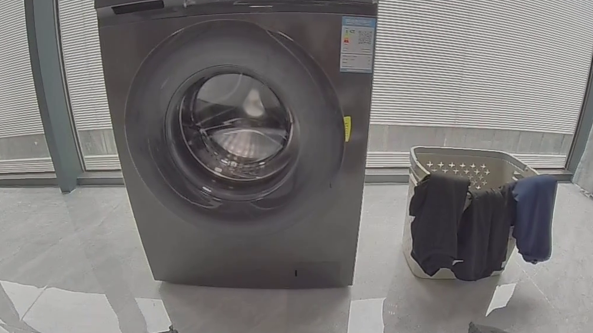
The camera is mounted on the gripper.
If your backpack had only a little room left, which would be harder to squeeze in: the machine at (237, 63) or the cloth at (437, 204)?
the machine
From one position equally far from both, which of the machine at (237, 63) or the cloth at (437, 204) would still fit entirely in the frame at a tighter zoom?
the cloth
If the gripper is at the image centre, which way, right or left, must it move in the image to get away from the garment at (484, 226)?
left
